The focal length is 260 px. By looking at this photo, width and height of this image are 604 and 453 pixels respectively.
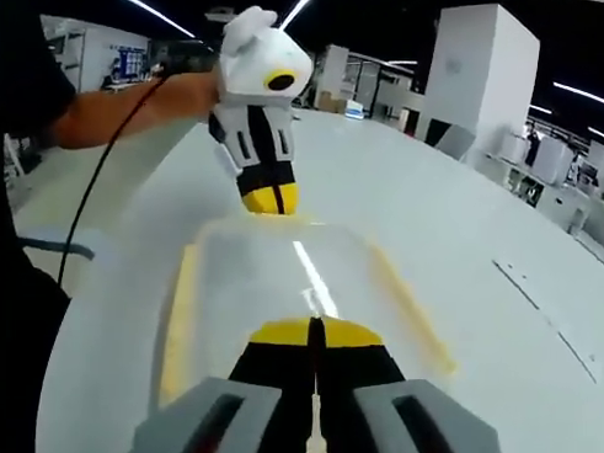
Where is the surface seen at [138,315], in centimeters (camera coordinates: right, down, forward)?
(-14.8, 8.3, 19.2)

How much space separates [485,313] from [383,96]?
654.8 cm

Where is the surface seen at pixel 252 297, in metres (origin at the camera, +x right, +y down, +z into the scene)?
(-0.048, 0.069, 0.245)

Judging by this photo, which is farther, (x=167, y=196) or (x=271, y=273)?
(x=167, y=196)

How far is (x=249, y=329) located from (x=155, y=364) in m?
0.088

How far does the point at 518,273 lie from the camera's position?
330mm

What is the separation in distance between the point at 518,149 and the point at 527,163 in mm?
217

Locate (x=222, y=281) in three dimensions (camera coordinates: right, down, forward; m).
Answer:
(-0.082, 0.057, 0.254)

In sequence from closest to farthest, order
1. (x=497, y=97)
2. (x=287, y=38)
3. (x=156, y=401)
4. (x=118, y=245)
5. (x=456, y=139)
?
(x=156, y=401) < (x=287, y=38) < (x=118, y=245) < (x=456, y=139) < (x=497, y=97)

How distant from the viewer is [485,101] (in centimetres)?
207.2

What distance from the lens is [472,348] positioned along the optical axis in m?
0.206

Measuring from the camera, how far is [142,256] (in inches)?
10.07

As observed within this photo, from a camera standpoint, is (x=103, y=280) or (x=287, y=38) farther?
(x=103, y=280)

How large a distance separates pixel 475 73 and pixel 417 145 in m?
2.035

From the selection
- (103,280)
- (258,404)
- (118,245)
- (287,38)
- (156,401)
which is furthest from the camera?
(118,245)

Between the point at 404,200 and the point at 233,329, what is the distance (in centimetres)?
44.7

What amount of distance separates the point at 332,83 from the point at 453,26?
4002mm

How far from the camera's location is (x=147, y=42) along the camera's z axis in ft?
14.812

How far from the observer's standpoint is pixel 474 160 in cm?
242.3

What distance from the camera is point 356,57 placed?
5556 millimetres

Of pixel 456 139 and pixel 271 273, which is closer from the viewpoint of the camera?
pixel 271 273

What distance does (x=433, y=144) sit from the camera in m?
2.541

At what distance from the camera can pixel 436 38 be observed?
2.636 m
